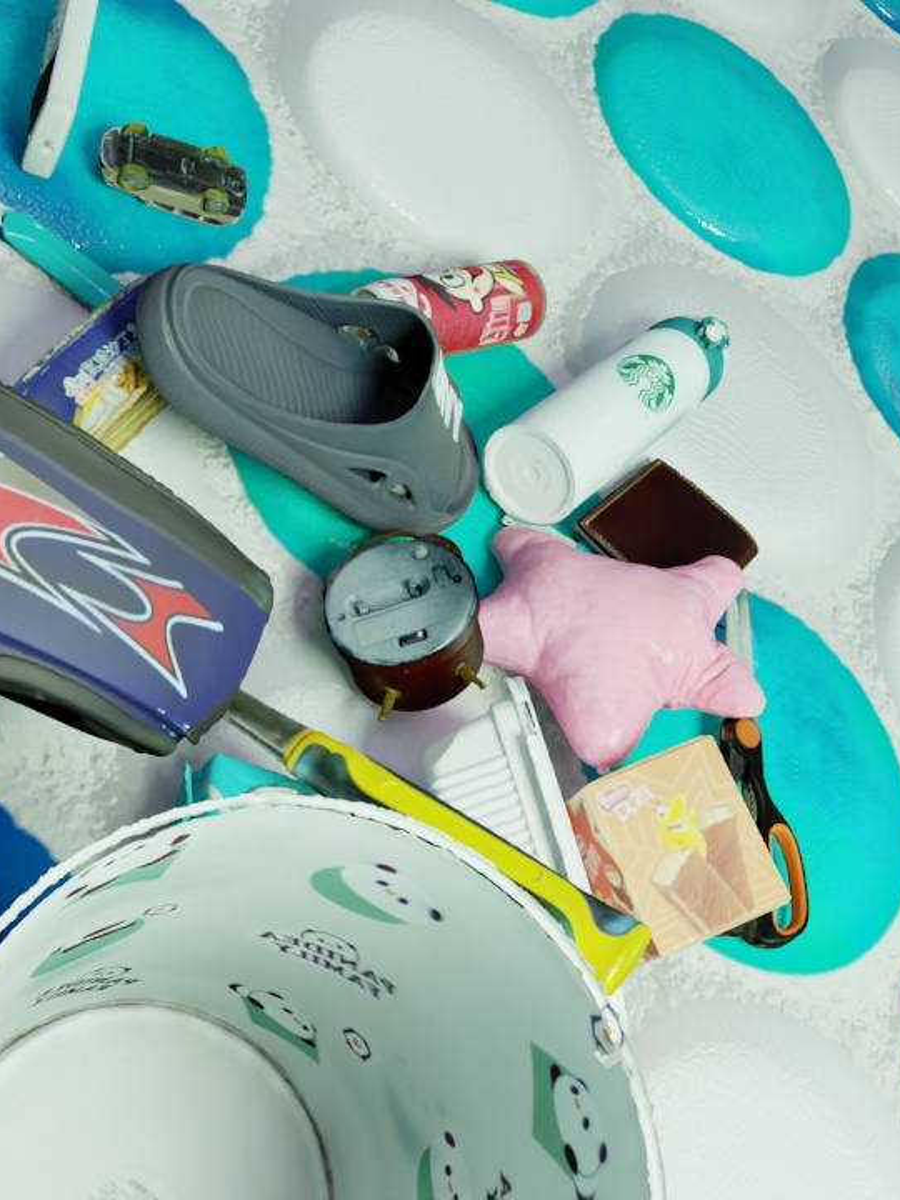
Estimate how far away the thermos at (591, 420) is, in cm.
98.4
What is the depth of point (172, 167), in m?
0.892
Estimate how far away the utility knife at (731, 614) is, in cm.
96.2
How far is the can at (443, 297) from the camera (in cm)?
96.0
